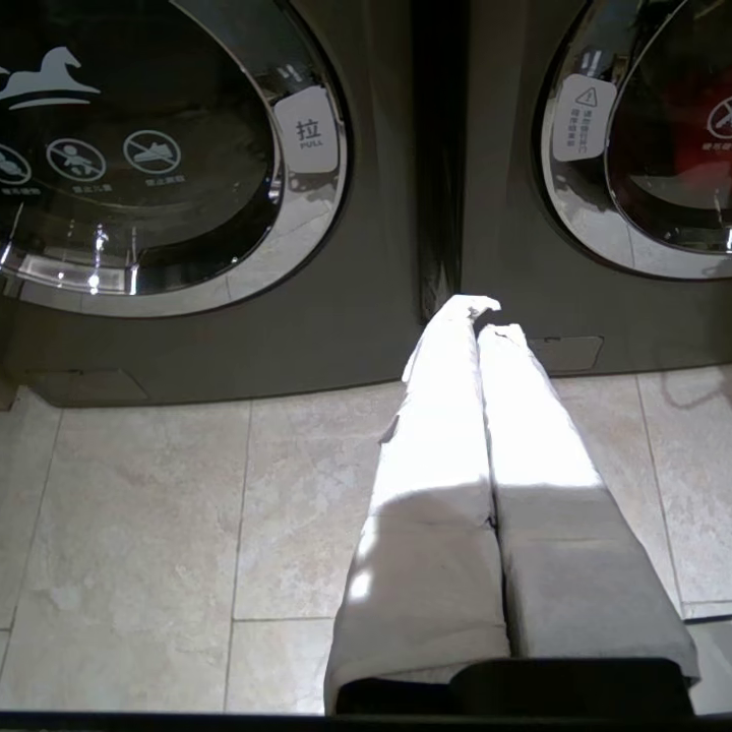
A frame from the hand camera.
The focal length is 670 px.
How wide does the printed label at (588, 95) measure in cm? A rough figure will do. Number only.
=> 5
